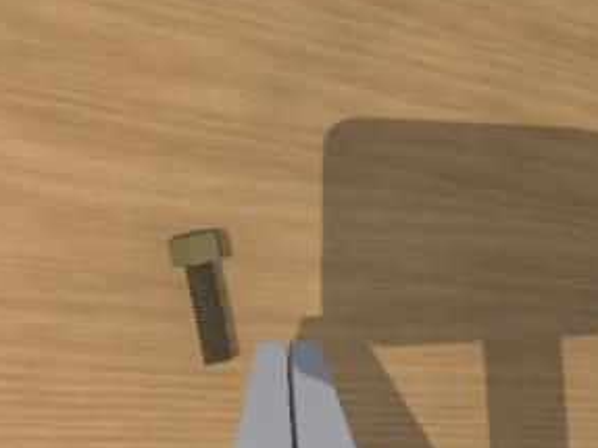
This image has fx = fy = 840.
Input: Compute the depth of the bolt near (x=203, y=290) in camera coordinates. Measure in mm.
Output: Maybe 160 millimetres.
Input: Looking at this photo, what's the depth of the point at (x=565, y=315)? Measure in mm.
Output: Close to 215 millimetres.
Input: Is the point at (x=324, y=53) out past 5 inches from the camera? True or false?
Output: true
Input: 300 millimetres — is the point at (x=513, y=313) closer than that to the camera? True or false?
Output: true
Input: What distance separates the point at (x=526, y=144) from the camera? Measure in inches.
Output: I'd estimate 8.3 inches.
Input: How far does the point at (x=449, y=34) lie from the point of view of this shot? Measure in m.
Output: Roughly 0.199 metres from the viewpoint.
